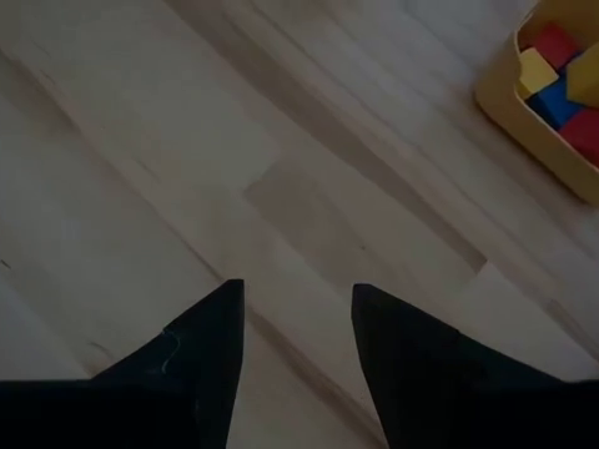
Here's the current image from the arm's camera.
If this photo were mirrored side-to-side, on which side of centre would the red block near (594, 131) be: left or right?

left

Gripper's trailing side when heading for the red block near (594, 131), camera view: right or left?

left

Panning which way, right or left, would be sensible if you want the blue block near (550, 105) centred in the shot?

right

